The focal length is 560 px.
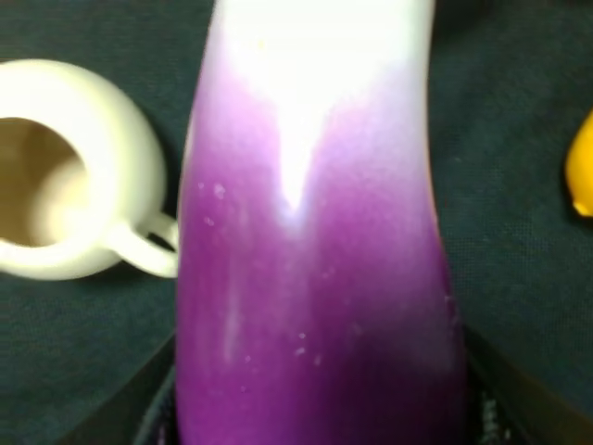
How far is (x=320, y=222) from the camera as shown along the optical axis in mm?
75

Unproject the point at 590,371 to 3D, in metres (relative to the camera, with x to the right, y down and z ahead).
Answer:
(0.128, 0.063, 0.243)

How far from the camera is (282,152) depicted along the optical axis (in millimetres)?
76

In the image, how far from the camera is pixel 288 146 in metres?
0.08

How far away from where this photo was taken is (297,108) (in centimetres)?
7.6

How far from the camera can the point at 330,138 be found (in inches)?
2.99

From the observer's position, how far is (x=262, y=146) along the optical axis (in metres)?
0.08

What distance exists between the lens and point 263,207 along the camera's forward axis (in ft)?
0.25

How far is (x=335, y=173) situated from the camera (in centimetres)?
7.6

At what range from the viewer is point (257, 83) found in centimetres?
7.7

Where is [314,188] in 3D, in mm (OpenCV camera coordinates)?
(3, -5, 75)

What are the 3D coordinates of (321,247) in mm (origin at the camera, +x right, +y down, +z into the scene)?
(4, 3, 75)
